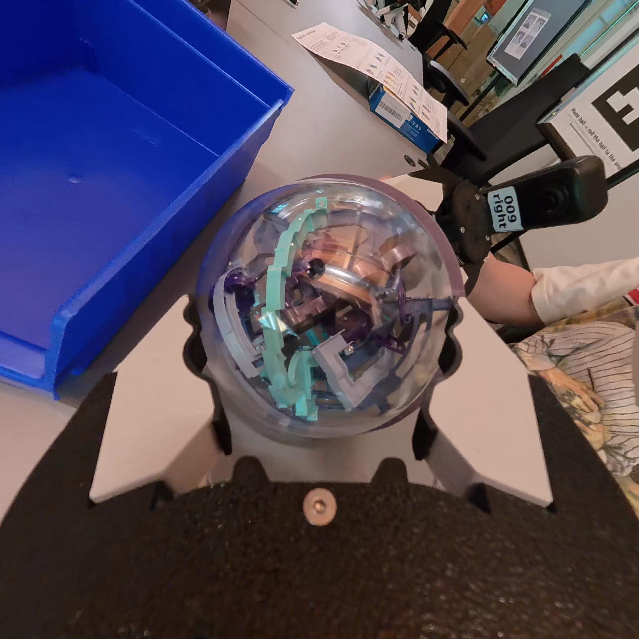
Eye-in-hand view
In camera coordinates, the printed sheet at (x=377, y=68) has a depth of 67.0 cm.
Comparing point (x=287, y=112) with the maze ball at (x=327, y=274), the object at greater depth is point (x=287, y=112).
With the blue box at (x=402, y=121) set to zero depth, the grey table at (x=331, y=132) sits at -18.1 cm.
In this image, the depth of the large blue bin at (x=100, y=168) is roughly 23.5 cm.
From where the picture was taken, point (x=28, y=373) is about 12.4 cm away.
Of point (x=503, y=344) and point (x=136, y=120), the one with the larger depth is point (x=136, y=120).
